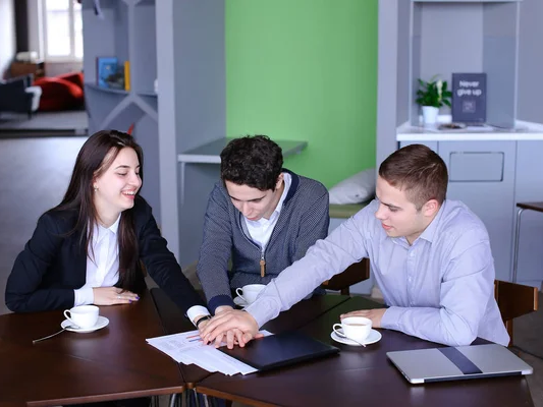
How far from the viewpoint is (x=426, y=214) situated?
2.29m

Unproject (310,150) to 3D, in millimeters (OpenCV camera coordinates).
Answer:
(262, -362, 5583)

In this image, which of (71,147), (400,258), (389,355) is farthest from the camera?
(71,147)

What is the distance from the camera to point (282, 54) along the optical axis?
5536 millimetres

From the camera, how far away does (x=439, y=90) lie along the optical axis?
5345 millimetres

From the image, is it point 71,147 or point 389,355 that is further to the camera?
point 71,147

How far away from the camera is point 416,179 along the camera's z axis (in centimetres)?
224

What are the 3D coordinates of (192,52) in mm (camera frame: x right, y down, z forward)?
(-475, -904, 4932)

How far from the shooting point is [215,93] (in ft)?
17.7

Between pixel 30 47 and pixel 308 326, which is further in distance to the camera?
pixel 30 47

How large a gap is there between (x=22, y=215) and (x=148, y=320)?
5.23m

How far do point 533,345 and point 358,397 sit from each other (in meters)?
2.63

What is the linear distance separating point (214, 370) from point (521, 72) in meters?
3.87

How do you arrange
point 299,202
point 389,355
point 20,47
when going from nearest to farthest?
point 389,355 < point 299,202 < point 20,47

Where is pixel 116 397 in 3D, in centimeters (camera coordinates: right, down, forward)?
(-34, 43, 183)

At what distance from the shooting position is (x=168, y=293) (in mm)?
2616

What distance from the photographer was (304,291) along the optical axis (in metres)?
2.44

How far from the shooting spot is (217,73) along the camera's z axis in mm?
5436

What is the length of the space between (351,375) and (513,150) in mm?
3251

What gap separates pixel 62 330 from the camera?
228cm

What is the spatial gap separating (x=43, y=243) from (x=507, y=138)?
306cm

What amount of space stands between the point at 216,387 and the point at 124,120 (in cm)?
501

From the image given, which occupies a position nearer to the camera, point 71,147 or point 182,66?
point 182,66
